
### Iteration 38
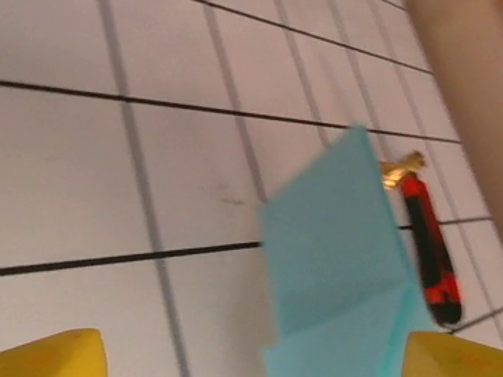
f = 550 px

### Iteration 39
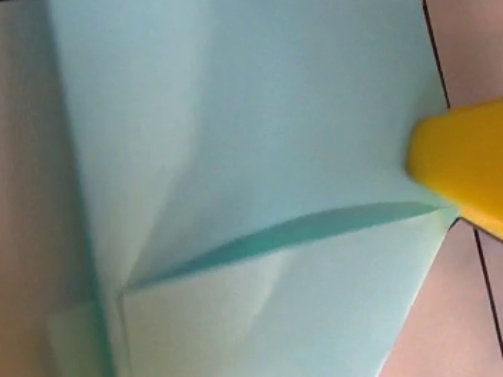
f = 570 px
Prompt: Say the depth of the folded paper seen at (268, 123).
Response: 13.8 centimetres.

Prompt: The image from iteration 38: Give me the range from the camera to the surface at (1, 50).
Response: 29.3 centimetres or so.

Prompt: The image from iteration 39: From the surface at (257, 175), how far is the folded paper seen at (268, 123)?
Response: It's about 1.3 centimetres.

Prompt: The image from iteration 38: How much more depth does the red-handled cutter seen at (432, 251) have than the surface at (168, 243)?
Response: The red-handled cutter seen at (432, 251) is 18.5 centimetres farther back.

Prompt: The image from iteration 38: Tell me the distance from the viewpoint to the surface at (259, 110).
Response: About 43.3 centimetres from the camera.

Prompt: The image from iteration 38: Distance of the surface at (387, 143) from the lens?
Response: 56.4 centimetres, roughly.

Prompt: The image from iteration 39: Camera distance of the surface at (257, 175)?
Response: 13.4 centimetres or so.

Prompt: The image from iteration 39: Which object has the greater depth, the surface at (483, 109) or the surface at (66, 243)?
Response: The surface at (483, 109) is farther.

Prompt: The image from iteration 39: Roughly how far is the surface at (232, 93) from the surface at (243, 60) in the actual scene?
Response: Just about 0.9 centimetres.

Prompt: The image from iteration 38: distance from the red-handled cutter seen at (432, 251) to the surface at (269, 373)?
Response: About 24.7 centimetres.

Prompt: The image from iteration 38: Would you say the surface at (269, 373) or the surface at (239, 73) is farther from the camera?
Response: The more distant is the surface at (239, 73).

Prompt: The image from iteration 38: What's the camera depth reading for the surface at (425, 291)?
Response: Around 49.7 centimetres.

